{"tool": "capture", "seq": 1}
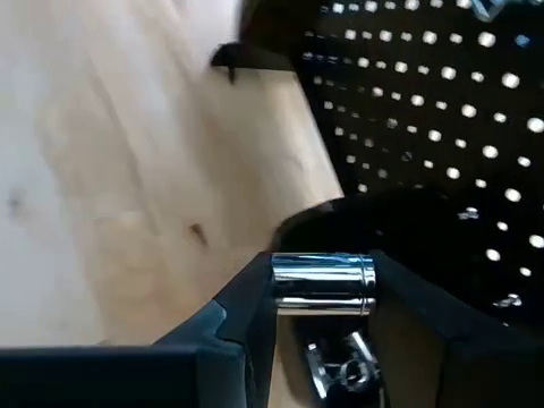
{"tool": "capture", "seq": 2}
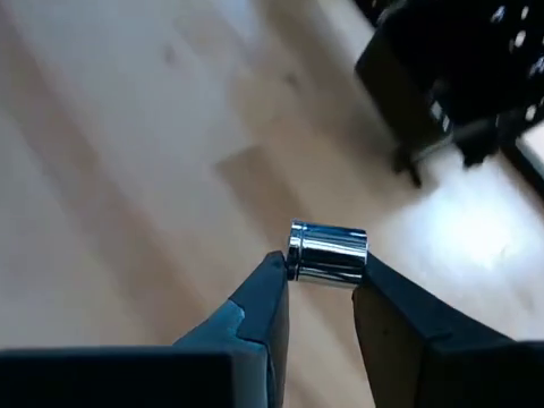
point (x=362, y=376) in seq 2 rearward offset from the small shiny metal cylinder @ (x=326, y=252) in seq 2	0.13 meters
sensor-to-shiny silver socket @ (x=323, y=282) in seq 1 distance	0.09 meters
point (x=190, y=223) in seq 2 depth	0.22 meters
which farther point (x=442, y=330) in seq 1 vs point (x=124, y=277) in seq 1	Point (x=124, y=277) in seq 1
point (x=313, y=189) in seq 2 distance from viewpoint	0.27 meters
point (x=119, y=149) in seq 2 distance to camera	0.23 meters
